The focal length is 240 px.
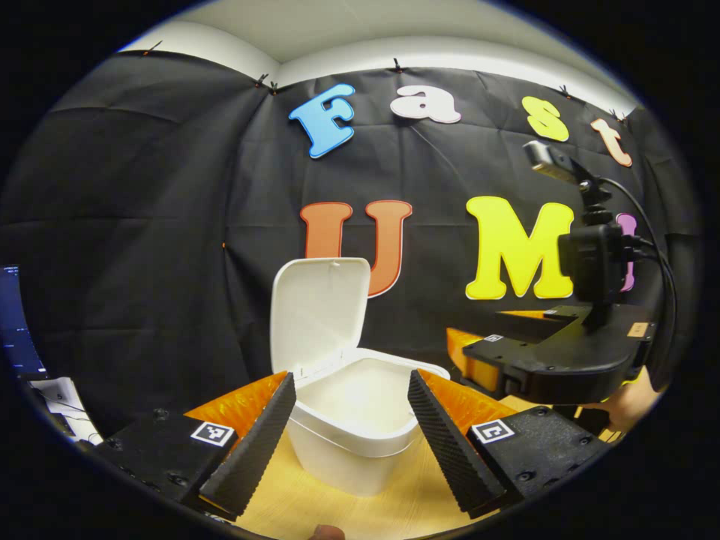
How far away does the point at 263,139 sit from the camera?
2.270ft

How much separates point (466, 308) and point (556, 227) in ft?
1.251

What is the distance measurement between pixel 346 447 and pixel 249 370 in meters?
0.646

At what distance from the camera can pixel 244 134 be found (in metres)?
0.684

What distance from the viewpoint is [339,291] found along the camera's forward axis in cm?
33.3

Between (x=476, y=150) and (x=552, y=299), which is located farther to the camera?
(x=476, y=150)

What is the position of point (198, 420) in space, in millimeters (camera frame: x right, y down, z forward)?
(-65, 69, 61)

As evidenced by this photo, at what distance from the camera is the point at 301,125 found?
2.238ft

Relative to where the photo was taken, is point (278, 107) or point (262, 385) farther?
point (278, 107)

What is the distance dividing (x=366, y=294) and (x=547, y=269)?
512 millimetres

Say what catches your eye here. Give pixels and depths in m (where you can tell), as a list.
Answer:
- white desktop bin (349,442): 0.177 m
- dark screen (8,315)

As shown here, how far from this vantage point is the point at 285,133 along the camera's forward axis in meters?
0.691

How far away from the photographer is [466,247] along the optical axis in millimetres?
565

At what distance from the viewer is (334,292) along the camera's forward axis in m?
0.323

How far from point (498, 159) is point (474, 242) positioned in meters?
0.306

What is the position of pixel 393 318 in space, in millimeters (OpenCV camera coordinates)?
(87, 142, 604)

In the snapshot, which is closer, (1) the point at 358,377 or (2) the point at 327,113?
(1) the point at 358,377

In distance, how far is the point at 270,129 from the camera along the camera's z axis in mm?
695
